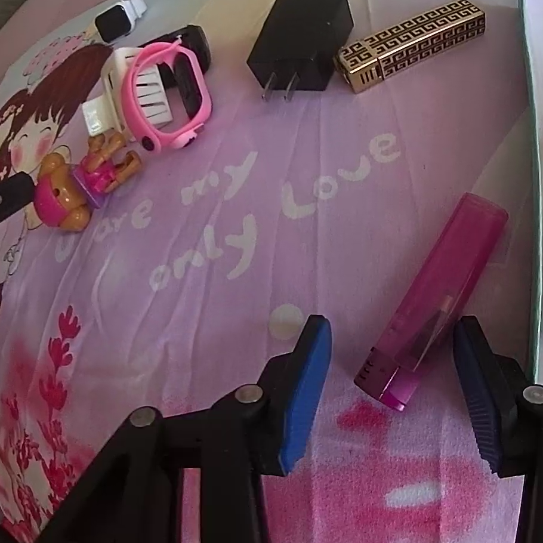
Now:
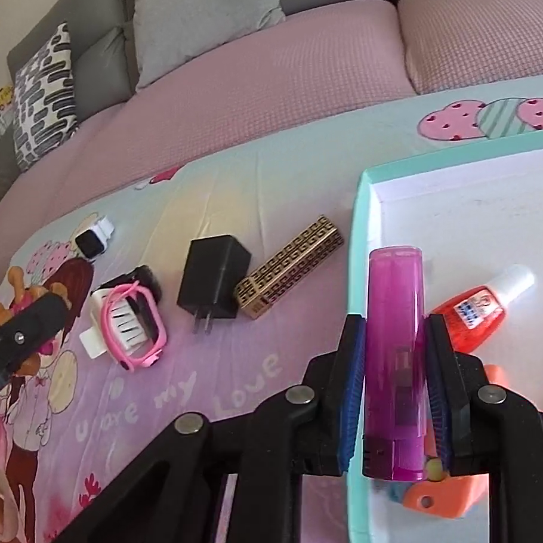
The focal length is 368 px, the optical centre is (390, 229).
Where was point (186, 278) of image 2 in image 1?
[265, 33]
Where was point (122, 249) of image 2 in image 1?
[156, 26]
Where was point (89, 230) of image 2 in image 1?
[115, 6]
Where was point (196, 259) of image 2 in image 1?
[282, 14]
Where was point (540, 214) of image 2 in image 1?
out of view
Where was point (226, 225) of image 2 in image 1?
out of view
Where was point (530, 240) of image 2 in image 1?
out of view
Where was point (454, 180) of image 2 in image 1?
out of view
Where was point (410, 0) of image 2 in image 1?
out of view
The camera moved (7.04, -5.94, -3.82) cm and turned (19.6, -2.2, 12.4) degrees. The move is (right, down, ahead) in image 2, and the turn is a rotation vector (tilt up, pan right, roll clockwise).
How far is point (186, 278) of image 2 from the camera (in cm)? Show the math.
Match in image 1: (265, 33)
Lens distortion: too large to triangulate
Depth by eye ≈ 22.4 cm
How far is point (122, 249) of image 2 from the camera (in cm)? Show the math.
Match in image 1: (156, 26)
Lens distortion: too large to triangulate
Depth by eye ≈ 30.5 cm
